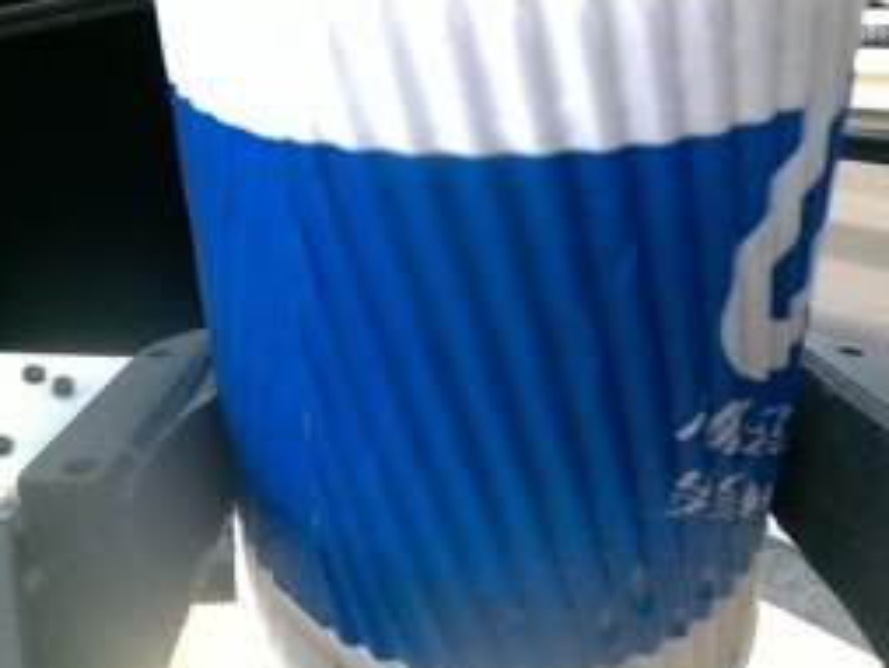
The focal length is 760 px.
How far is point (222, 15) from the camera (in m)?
0.054
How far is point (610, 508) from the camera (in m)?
0.064
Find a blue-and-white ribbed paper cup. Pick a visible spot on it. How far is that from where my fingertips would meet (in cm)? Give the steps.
Where the fingertips would meet: at (485, 371), depth ≈ 11.2 cm
Blue-and-white ribbed paper cup: at (512, 106), depth ≈ 5.0 cm
Ahead = object depth − fingertip depth = 5.0 − 11.2 = -6.2 cm
Right of the fingertips ≈ -0.3 cm
Down from the fingertips ≈ -2.1 cm
Straight-line distance = √(ahead² + right² + down²) = √((-6.2)² + (-0.3)² + (-2.1)²) = 6.6 cm
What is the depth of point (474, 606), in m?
0.067
